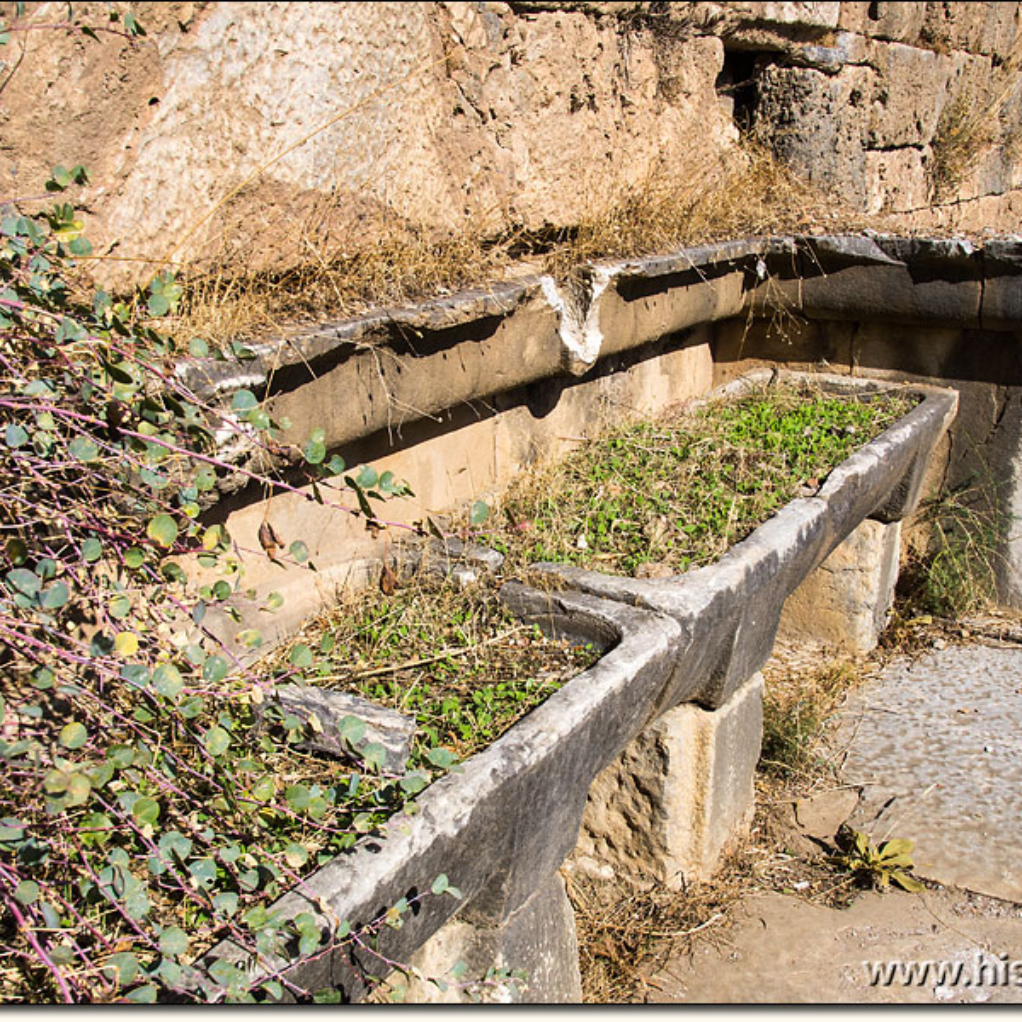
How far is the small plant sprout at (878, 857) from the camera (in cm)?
314.5
